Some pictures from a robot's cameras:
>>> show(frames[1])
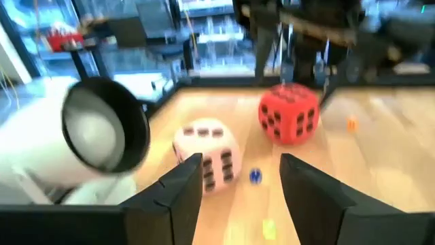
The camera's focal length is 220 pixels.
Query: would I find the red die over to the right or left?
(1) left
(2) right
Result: 2
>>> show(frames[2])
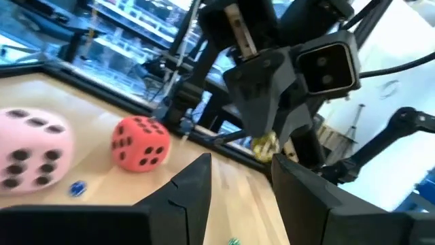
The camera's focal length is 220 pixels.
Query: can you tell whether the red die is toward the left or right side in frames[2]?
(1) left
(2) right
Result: 1
